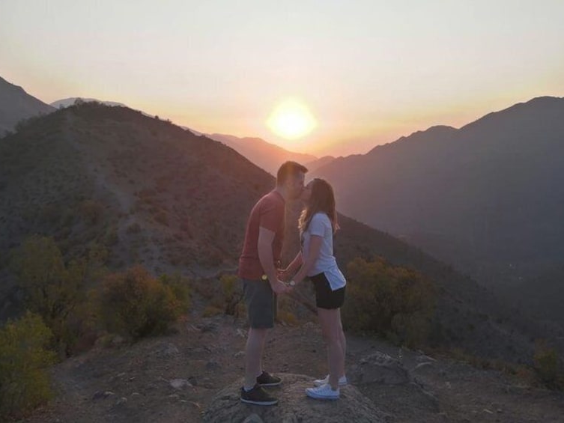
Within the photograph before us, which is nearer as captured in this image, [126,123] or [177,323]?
[177,323]

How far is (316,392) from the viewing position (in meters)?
4.94

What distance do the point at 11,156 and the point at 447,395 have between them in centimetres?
3800

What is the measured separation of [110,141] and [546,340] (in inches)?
1321

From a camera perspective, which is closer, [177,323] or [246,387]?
[246,387]

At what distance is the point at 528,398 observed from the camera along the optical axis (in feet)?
24.4

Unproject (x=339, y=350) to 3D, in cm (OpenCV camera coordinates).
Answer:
(55, 132, 480)

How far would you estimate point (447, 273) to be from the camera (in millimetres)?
44549

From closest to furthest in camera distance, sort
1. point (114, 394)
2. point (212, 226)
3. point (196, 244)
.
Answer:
point (114, 394), point (196, 244), point (212, 226)

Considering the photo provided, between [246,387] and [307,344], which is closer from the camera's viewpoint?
[246,387]

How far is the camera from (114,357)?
853cm

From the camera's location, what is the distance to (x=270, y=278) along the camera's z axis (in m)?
4.37

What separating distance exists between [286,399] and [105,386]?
3.51 metres

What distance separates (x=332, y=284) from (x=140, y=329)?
18.6 ft

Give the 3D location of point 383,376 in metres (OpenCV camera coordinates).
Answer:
(1.40, 2.27, 6.95)

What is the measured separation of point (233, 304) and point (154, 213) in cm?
1548

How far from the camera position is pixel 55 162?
33.8m

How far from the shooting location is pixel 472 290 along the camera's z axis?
1649 inches

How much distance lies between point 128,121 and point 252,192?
15.8 metres

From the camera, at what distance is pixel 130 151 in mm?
38453

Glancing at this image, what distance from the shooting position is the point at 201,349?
8.60 metres

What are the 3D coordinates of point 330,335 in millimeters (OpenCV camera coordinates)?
(454, 1153, 4719)

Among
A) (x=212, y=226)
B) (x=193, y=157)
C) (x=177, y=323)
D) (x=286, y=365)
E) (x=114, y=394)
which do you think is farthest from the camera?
(x=193, y=157)
